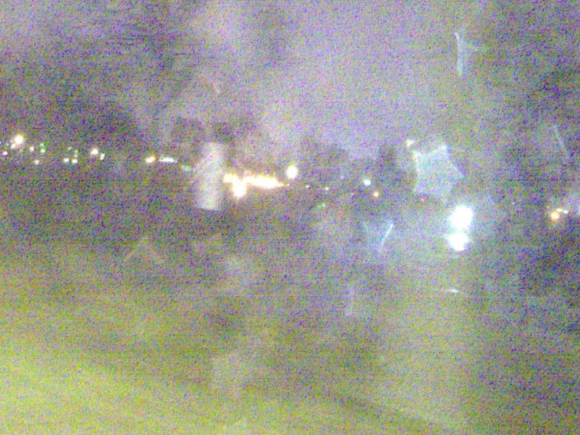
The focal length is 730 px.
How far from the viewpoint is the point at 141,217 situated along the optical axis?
671 inches

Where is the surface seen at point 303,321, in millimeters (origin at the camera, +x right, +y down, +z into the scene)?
(128, 1058, 7824)

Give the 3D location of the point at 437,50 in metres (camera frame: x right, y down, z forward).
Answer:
(0.80, -0.89, 4.02)

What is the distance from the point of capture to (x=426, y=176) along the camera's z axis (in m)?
3.96

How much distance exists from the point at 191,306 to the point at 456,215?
446 centimetres

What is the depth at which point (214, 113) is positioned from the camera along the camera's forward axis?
1893cm

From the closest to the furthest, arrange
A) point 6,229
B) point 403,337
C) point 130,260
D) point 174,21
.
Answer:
point 403,337
point 130,260
point 6,229
point 174,21

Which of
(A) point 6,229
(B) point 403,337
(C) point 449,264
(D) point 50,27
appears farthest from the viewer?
(D) point 50,27

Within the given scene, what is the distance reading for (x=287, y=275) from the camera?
36.2 ft

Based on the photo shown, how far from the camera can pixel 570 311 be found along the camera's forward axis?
10086 millimetres

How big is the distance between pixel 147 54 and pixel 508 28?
12.7m

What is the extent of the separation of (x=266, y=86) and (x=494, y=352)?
38.0 ft

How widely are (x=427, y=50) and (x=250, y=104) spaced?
15421mm

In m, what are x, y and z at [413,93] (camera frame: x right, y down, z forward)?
(0.69, -0.67, 4.10)

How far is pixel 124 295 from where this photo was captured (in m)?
8.23

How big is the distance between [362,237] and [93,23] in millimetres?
11127

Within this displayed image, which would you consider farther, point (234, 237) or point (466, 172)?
point (234, 237)

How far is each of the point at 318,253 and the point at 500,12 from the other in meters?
11.4

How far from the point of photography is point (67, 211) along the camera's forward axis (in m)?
17.8

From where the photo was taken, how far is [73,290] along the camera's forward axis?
826 cm

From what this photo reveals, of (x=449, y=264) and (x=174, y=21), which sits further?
(x=174, y=21)

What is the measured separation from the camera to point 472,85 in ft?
13.0

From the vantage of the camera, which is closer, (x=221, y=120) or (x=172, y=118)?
(x=172, y=118)
